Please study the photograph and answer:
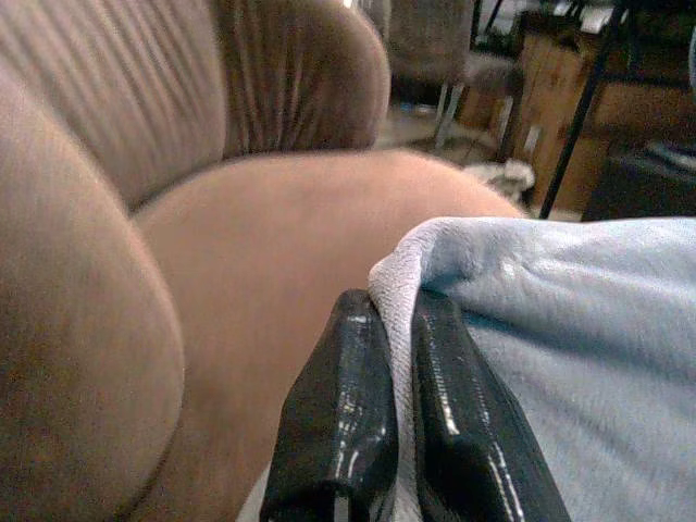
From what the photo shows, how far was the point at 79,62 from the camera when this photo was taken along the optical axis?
0.453m

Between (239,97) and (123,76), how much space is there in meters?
0.219

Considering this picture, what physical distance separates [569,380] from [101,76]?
0.546m

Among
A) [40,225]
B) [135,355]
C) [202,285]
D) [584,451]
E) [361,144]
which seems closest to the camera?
[584,451]

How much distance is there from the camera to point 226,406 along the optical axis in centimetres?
30.1

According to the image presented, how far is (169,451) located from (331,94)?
0.639 metres

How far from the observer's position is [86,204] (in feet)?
0.678

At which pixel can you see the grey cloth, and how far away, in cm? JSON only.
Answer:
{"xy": [566, 327], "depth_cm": 9.4}

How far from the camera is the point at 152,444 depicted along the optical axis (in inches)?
9.99

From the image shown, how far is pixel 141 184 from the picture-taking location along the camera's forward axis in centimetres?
54.6

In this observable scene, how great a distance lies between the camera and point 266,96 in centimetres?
72.6

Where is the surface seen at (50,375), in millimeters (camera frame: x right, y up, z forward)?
(-124, -47, 184)

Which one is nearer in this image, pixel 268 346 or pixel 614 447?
pixel 614 447

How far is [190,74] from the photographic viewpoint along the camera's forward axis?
0.619 m

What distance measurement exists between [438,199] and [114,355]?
1.413 feet

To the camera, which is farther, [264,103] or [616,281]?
[264,103]

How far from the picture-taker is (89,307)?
19.5 centimetres

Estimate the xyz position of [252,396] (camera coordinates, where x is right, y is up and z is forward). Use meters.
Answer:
(-0.068, -0.092, 0.307)
